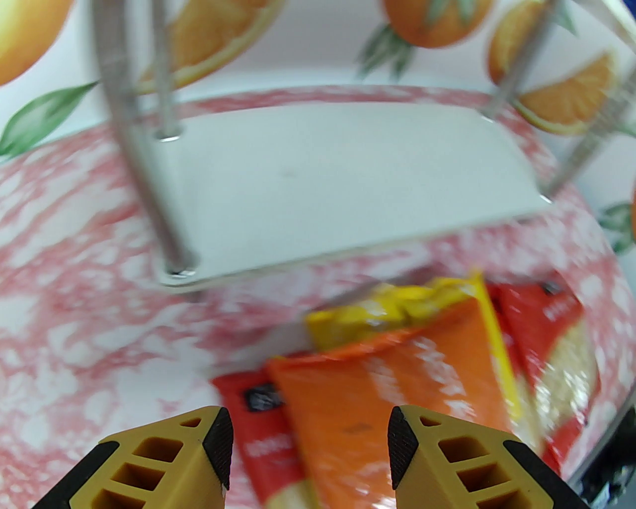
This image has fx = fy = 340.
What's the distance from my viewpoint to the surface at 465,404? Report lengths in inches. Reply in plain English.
From where the picture was taken, the surface at 465,404 is about 7.8 in away.
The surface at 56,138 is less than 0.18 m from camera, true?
no
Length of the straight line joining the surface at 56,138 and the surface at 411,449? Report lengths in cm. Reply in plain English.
The Euclidean distance from the surface at 56,138 to the surface at 411,449 measures 57.0 cm.
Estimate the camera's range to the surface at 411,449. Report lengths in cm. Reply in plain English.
The surface at 411,449 appears at a camera distance of 7.1 cm.
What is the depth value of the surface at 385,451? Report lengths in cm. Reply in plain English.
The depth of the surface at 385,451 is 18.3 cm.
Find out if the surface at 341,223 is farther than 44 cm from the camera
no
